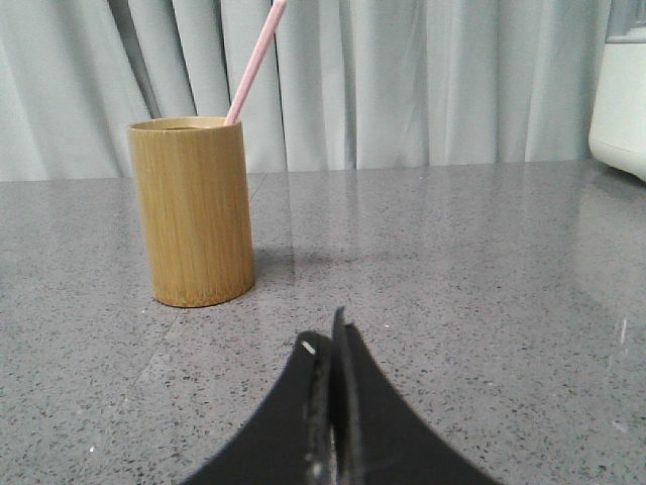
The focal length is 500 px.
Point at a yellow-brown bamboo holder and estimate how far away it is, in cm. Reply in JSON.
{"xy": [195, 211], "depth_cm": 34.6}
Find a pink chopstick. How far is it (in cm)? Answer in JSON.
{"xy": [253, 63], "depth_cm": 34.4}
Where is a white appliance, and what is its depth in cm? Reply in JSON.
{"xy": [621, 87], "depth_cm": 58.3}
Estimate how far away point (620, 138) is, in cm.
58.8
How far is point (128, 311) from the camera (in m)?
0.371
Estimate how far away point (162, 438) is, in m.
0.245
